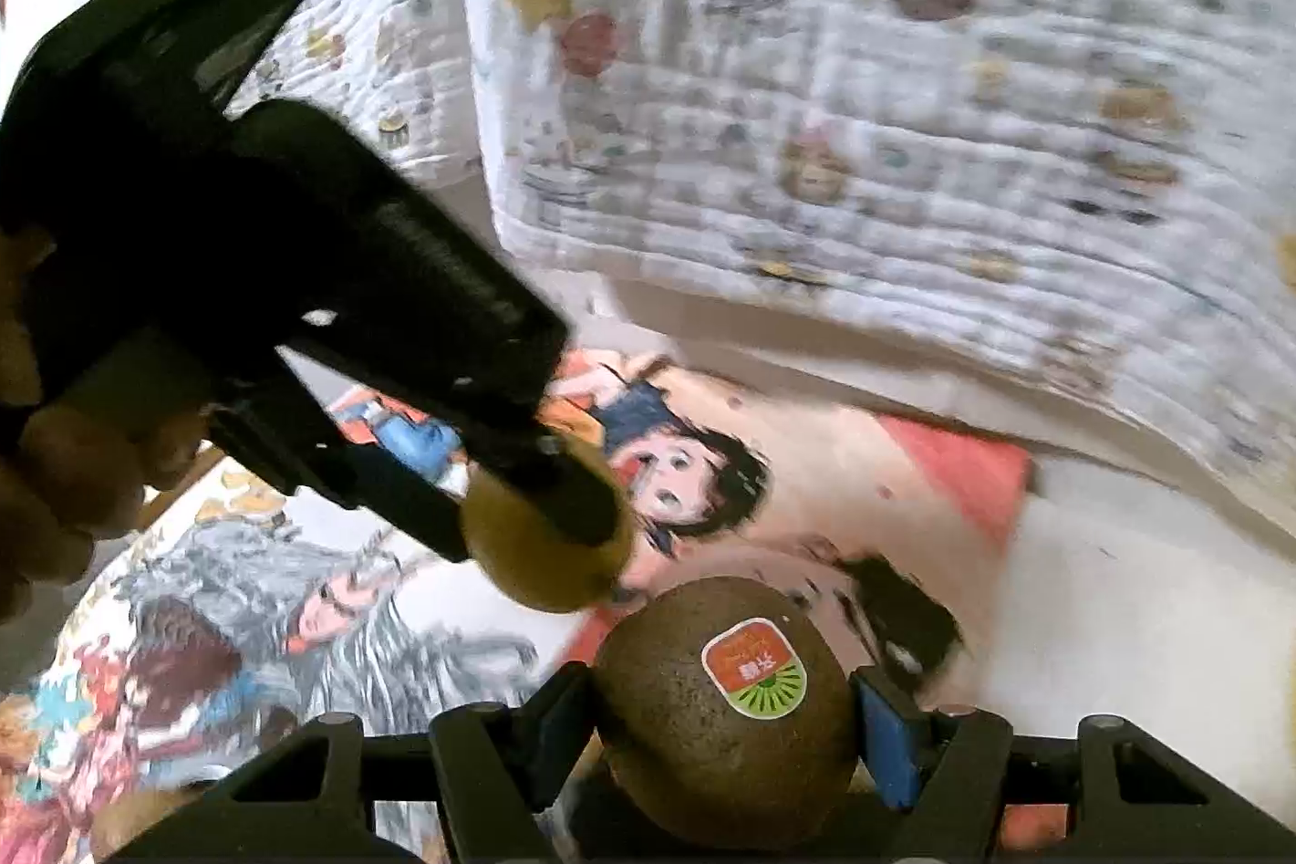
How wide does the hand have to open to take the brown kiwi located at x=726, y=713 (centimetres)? To fit around the brown kiwi located at x=726, y=713, the fingers should spread 4.9 cm.
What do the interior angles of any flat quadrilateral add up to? They add up to 360 degrees.
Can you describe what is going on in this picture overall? A black gripper at the bottom holds a brown fruit with a sticker on it, while another black gripper reaches in from the left with a round yellow object. Beneath them are colorful illustrations of cartoon-like characters. Pale fabric with small printed designs hangs in the background.
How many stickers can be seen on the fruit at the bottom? Just one
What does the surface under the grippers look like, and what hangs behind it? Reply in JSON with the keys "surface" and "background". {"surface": "colorful illustrated pictures of characters on a pale surface", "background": "white wrinkled fabric with small printed designs"}
